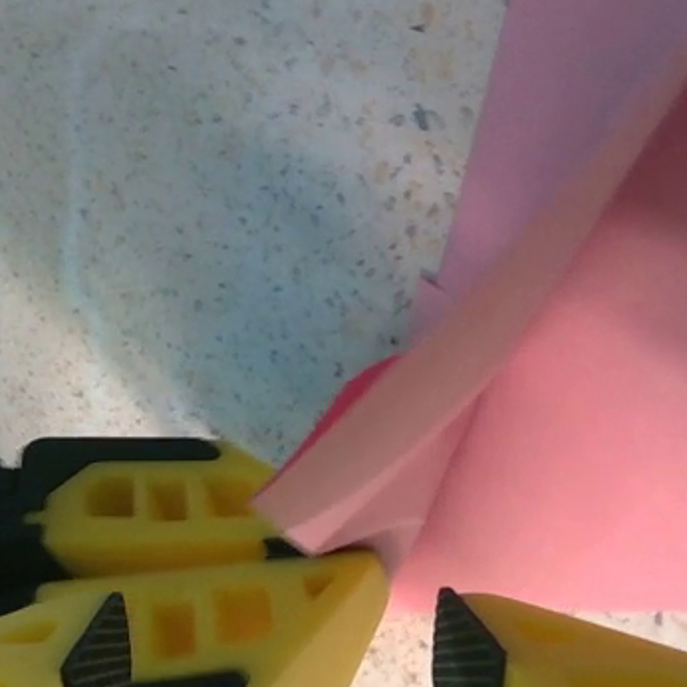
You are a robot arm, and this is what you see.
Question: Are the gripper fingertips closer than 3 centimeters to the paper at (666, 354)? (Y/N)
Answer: N.

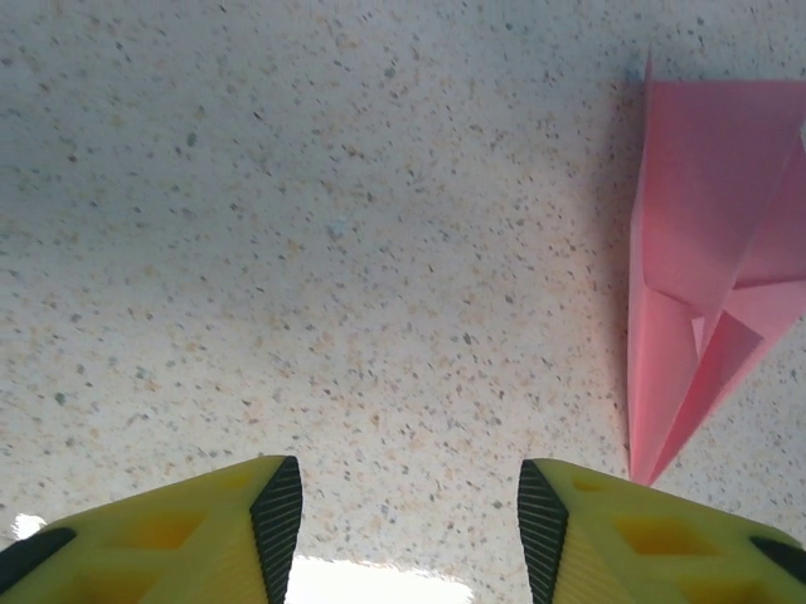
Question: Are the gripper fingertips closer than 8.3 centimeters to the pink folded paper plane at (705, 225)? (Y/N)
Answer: N.

